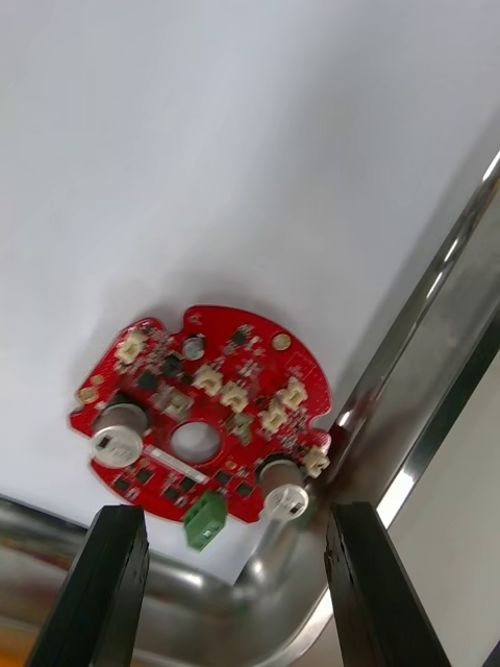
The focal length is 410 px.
Estimate the distance from the camera to the spot at pixel <102, 122>. Measure in inches. Format: JSON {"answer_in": 5.1}
Guess how far the round red circuit board near <203, 427> is from the lens. Measure in inches. Format: JSON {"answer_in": 6.0}
What's the 3D distance the round red circuit board near <203, 427> to the spot at pixel <148, 114>, in inches? Format: JSON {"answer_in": 4.4}
Straight-line distance, the spot at pixel <254, 463> to the spot at pixel <68, 167>, in inches? Format: JSON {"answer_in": 4.8}
how much further back is the spot at pixel <319, 351> compared to the spot at pixel <68, 167>
Measure in inches. Format: JSON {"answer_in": 1.2}
Roughly how far is the spot at pixel <95, 323> from the spot at pixel <319, 351> in the actual scene, in inches? Format: JSON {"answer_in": 3.3}
